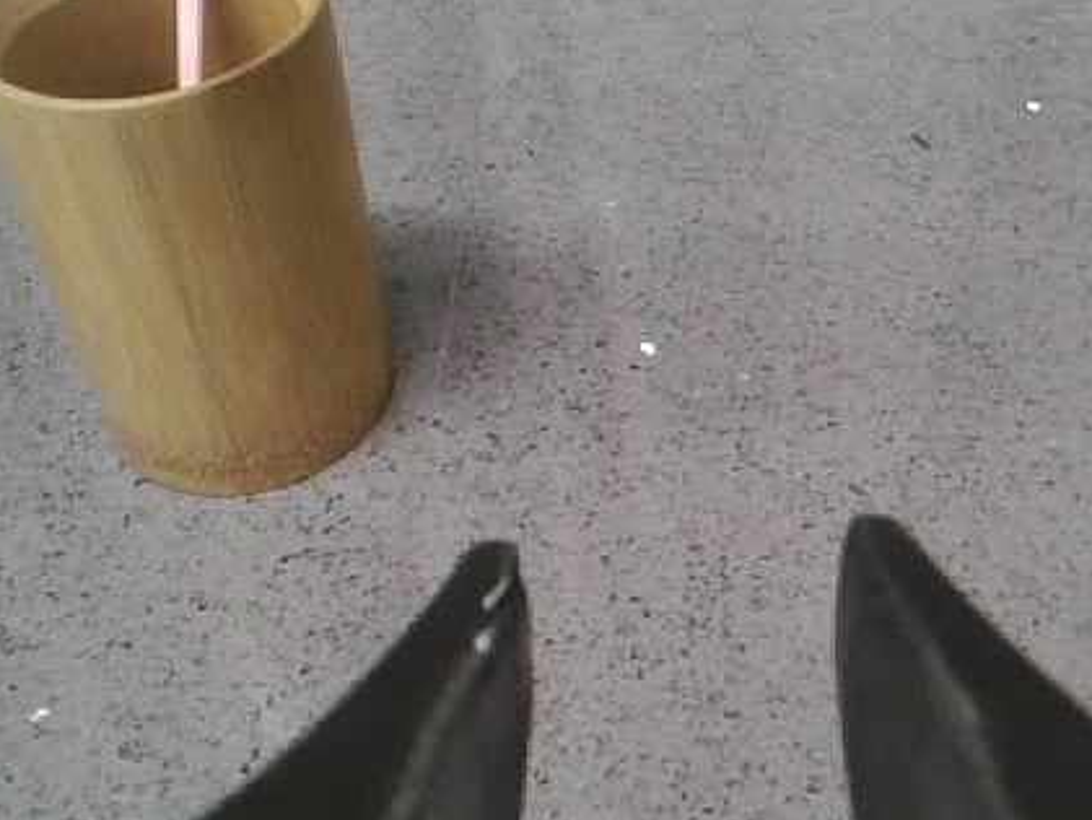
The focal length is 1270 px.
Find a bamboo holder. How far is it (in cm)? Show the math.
Position in the image: (193, 203)
Endpoints: (44, 264), (355, 141)
Span in the image = √((355 − 44)² + (264 − 141)²) = 334 px
True span ≈ 7.5 cm
Depth = focal length × true span / span in the image = 1270 × 7.5 / 334 = 28.5 cm
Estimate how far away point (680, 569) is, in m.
0.336
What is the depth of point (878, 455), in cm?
36.8
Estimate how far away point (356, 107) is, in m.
0.486
